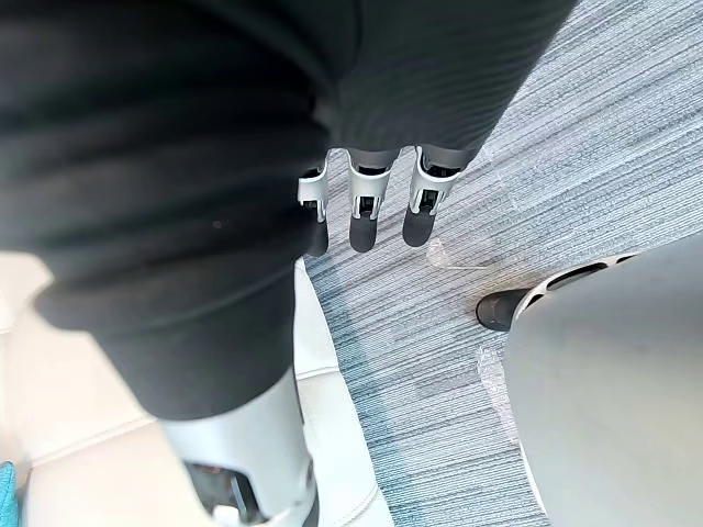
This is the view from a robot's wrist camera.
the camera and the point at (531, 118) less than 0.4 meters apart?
no
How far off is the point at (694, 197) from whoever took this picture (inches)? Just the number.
18.2
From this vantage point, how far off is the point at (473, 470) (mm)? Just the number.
545
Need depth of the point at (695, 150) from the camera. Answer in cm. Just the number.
46.5
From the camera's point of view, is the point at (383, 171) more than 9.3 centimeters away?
yes
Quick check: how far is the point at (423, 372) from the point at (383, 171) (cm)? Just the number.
51.2
